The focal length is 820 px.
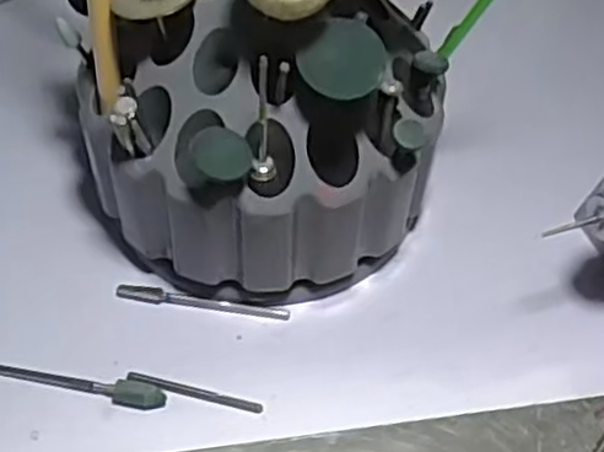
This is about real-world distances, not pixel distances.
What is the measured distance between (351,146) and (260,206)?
1.10 inches

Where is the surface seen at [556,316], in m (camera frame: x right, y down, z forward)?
(0.076, 0.027, 0.239)

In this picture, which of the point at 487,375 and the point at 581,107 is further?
the point at 581,107

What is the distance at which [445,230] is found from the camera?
26.2 cm

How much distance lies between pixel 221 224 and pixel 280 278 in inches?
1.07

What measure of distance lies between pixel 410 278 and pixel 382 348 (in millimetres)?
28

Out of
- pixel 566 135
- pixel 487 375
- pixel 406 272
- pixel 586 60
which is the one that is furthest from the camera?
pixel 586 60

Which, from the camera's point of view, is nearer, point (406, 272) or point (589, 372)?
point (589, 372)

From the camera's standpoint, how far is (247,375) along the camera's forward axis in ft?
0.725

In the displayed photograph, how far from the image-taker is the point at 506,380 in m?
0.224

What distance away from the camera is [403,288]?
0.245 meters

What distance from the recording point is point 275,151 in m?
0.203

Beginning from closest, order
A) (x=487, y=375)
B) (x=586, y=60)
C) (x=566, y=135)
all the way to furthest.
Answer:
(x=487, y=375)
(x=566, y=135)
(x=586, y=60)

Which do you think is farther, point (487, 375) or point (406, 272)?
point (406, 272)

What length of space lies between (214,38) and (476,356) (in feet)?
0.368

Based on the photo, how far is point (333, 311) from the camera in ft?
0.782

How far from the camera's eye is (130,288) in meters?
0.236

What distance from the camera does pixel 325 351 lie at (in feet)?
0.750

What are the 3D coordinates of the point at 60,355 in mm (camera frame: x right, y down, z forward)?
(-67, 36, 226)

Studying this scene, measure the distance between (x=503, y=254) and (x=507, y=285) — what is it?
1.2cm

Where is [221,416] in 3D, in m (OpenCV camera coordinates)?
(-0.021, 0.050, 0.214)

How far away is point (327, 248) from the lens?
223 millimetres

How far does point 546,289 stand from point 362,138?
3.20 inches
